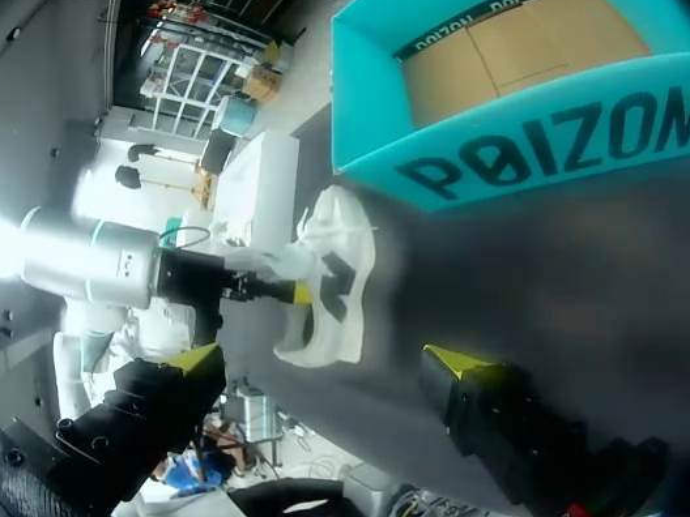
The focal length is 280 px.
Please tell me whether the spot at pixel <268, 114> or the spot at pixel <478, 78> is farther from the camera.
Answer:
the spot at pixel <268, 114>
Please tell me whether the spot at pixel <326, 218> or the spot at pixel <375, 139> is farther from the camera.
Answer:
the spot at pixel <326, 218>
Please tell me whether the spot at pixel <118, 283> or the spot at pixel <97, 156> is farther from the camera.
Answer:
the spot at pixel <97, 156>
What's the 3D distance the spot at pixel <268, 114> to the spot at pixel <118, 283>?
Answer:
331.6 centimetres
What depth would a depth sensor at the camera report for the spot at pixel <200, 94>?
Answer:
336.4 centimetres
dist the spot at pixel <375, 139> to the spot at pixel <97, 156>?
Answer:
551.5 centimetres
